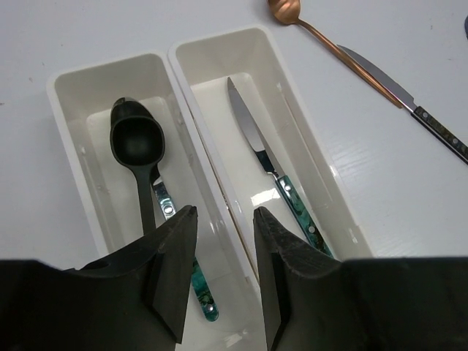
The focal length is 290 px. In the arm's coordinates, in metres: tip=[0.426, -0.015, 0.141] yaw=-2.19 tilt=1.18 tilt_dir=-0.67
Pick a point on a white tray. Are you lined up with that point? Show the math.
White tray: pixel (83, 93)
Going straight down, the gripper lands at: (213, 234)
Gap right in the image ≈ -0.115 m
Gap up in the image ≈ 0.115 m
Image right, in the arm's axes = (cos(yaw), sin(yaw)) = (cos(-2.19), sin(-2.19)) = (-0.580, -0.814)
Image up, in the arm's axes = (-sin(yaw), cos(yaw)) = (0.814, -0.580)
Move = gap right × image right + gap up × image up = -0.115 × (-0.580, -0.814) + 0.115 × (0.814, -0.580) = (0.160, 0.027) m
Target = tip + move = (0.426, -0.015) + (0.160, 0.027) = (0.586, 0.012) m
Distance to move = √(0.160² + 0.027²) = 0.162 m
Lined up (within 0.02 m)? 0.162 ≥ 0.02, so no
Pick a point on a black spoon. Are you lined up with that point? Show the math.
Black spoon: pixel (137, 135)
Going straight down, the gripper lands at: (213, 234)
Gap right in the image ≈ -0.069 m
Gap up in the image ≈ 0.082 m
Image right, in the arm's axes = (cos(yaw), sin(yaw)) = (cos(-2.19), sin(-2.19)) = (-0.580, -0.814)
Image up, in the arm's axes = (-sin(yaw), cos(yaw)) = (0.814, -0.580)
Move = gap right × image right + gap up × image up = -0.069 × (-0.580, -0.814) + 0.082 × (0.814, -0.580) = (0.107, 0.009) m
Target = tip + move = (0.426, -0.015) + (0.107, 0.009) = (0.533, -0.006) m
Distance to move = √(0.107² + 0.009²) = 0.107 m
Lined up (within 0.02 m)? 0.107 ≥ 0.02, so no
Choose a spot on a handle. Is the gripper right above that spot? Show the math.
Handle: pixel (421, 115)
Going straight down, the gripper lands at: (213, 234)
Gap right in the image ≈ 0.240 m
Gap up in the image ≈ 0.138 m
Image right, in the arm's axes = (cos(yaw), sin(yaw)) = (cos(-2.19), sin(-2.19)) = (-0.580, -0.814)
Image up, in the arm's axes = (-sin(yaw), cos(yaw)) = (0.814, -0.580)
Move = gap right × image right + gap up × image up = 0.240 × (-0.580, -0.814) + 0.138 × (0.814, -0.580) = (-0.027, -0.275) m
Target = tip + move = (0.426, -0.015) + (-0.027, -0.275) = (0.399, -0.290) m
Distance to move = √((-0.027)² + (-0.275)²) = 0.276 m
Lined up (within 0.02 m)? 0.276 ≥ 0.02, so no
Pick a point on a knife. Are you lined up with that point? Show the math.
Knife: pixel (247, 124)
Going straight down, the gripper lands at: (213, 234)
Gap right in the image ≈ 0.033 m
Gap up in the image ≈ 0.111 m
Image right, in the arm's axes = (cos(yaw), sin(yaw)) = (cos(-2.19), sin(-2.19)) = (-0.580, -0.814)
Image up, in the arm's axes = (-sin(yaw), cos(yaw)) = (0.814, -0.580)
Move = gap right × image right + gap up × image up = 0.033 × (-0.580, -0.814) + 0.111 × (0.814, -0.580) = (0.071, -0.091) m
Target = tip + move = (0.426, -0.015) + (0.071, -0.091) = (0.497, -0.106) m
Distance to move = √(0.071² + (-0.091)²) = 0.115 m
Lined up (within 0.02 m)? 0.115 ≥ 0.02, so no
